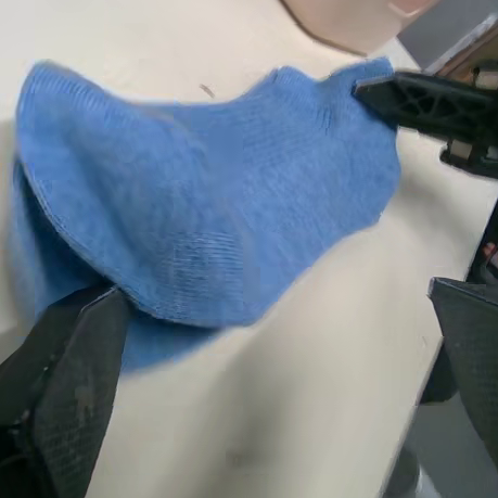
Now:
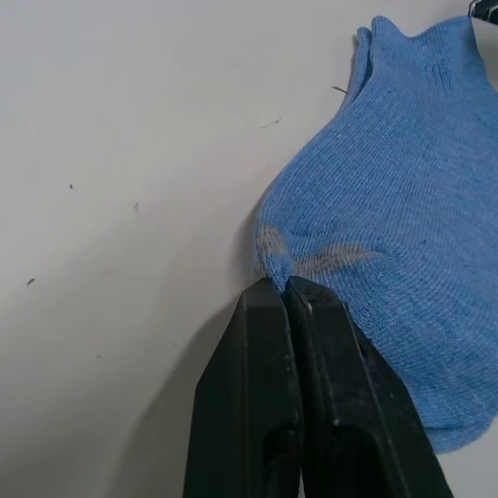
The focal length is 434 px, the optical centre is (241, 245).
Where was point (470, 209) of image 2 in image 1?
[269, 211]
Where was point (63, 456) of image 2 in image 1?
out of view
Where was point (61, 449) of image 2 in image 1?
out of view
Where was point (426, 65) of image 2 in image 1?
[289, 94]
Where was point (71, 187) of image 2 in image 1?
out of view
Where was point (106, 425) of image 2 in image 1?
out of view
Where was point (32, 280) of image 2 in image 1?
out of view
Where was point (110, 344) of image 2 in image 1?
out of view
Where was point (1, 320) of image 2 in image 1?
out of view
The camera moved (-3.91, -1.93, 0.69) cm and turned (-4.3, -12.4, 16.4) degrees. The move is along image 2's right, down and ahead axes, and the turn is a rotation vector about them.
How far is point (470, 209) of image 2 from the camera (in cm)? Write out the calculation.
In image 1: (269, 211)
Lens distortion: small
With the camera's turn undone = (269, 211) rotated by (4.3, 12.4, -16.4) degrees = (349, 156)
Parallax in x = 349 - 470 = -121 px
Pixels from centre = 349 - 241 = 108 px
Depth = (focal length · move right - pixels from centre · move ahead) / parallax = (434 · (-3.91) - 108 · 0.69) / (-121) = (-1696.94 - 74.52) / (-121) = -1771.46 / (-121) = 14.6 cm
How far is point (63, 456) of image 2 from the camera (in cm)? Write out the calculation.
In image 1: out of view, so can't triangulate
Estimated depth ≈ 8.0 cm
